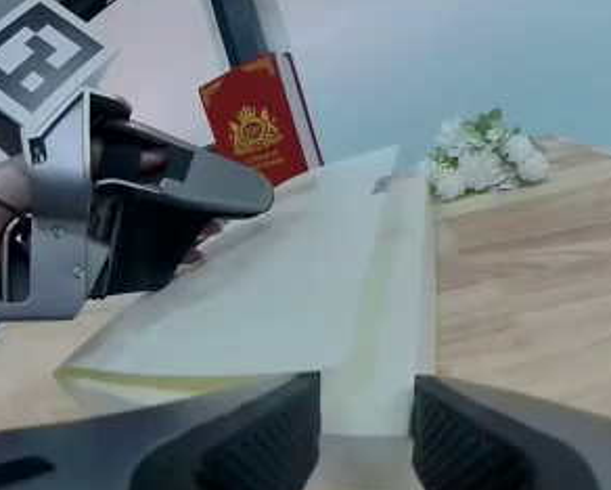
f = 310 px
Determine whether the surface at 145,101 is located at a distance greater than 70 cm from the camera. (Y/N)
Y
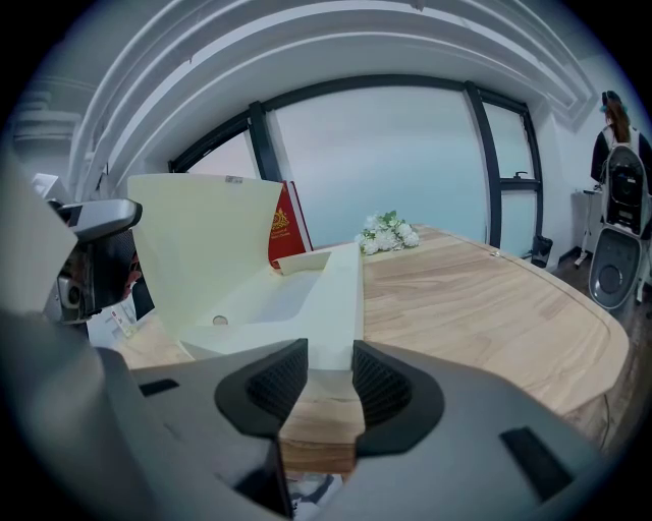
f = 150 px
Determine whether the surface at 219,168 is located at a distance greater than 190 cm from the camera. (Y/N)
N
